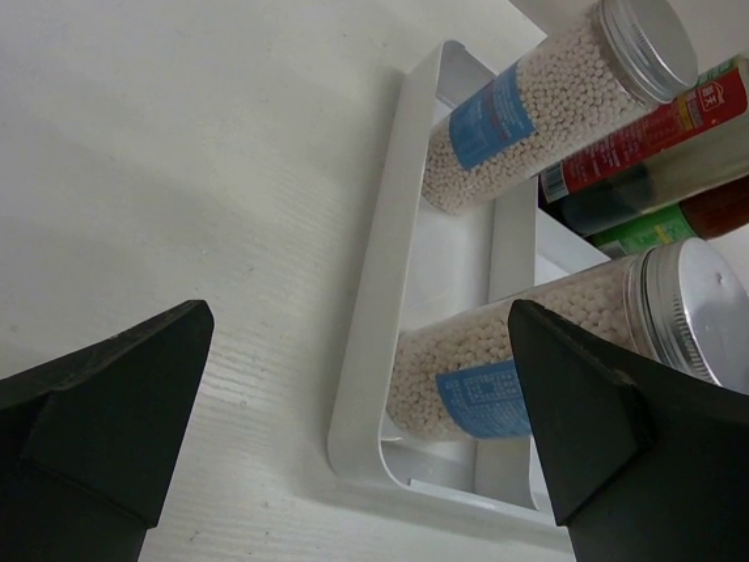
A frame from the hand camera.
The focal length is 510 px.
(1) Please report the left/right offset of the white divided tray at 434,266 from the gripper. Round it. Spell it out.
Solution: right: four centimetres
(2) Please report the left/right offset of the grey-lidded jar at 623,60 from the gripper. Round it. Spell it out.
Solution: right: eleven centimetres
(3) Along the line the hand is pointing, how far ahead of the fingertips does the grey-lidded jar at 623,60 lie? Round it. Spell it out.
Solution: twelve centimetres
(4) 23 centimetres forward along the gripper axis — would that still leave it short of the white divided tray?
Solution: no
